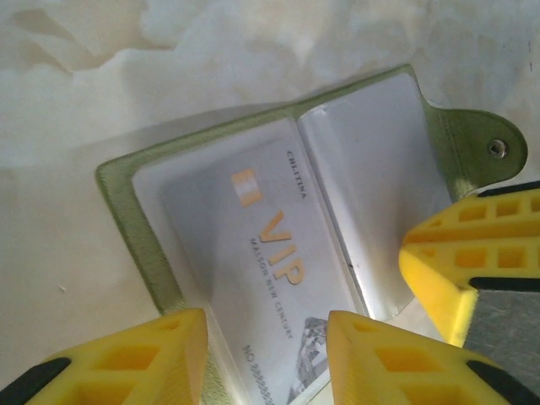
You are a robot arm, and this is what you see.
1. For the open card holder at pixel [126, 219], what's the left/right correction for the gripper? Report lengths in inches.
From here, 1.8 inches to the left.
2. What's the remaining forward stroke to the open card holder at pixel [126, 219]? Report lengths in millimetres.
Roughly 25 millimetres.
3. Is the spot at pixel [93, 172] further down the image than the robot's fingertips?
No.
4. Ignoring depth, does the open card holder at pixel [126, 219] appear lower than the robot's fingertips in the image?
No.
